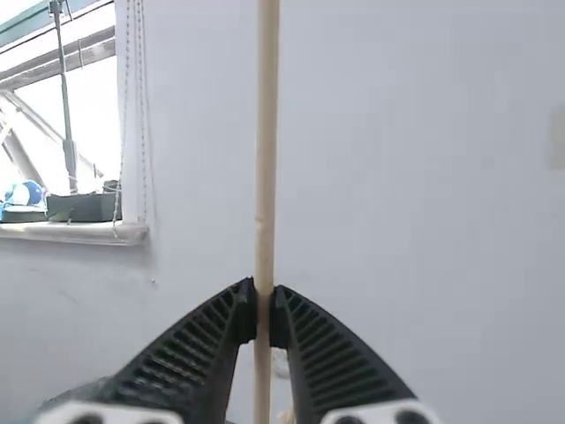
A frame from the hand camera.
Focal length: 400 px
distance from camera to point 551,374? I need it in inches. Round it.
around 14 inches
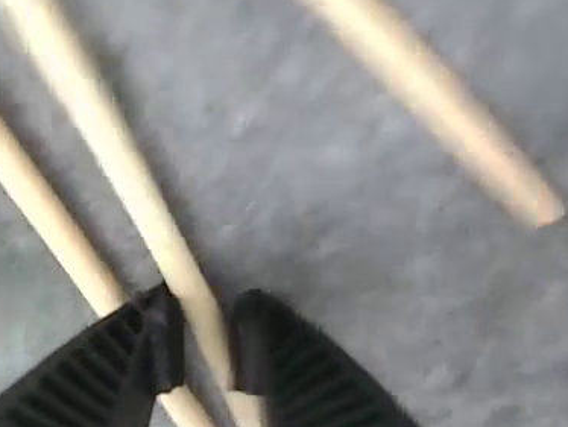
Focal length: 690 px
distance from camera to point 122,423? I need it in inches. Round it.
around 4 inches
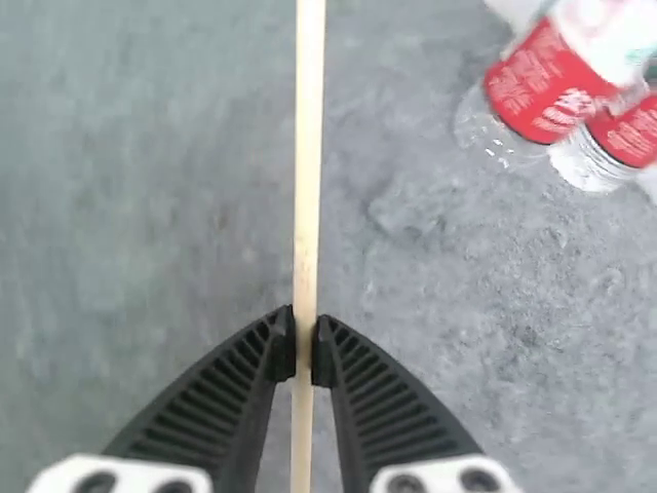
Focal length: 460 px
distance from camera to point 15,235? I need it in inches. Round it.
around 7 inches
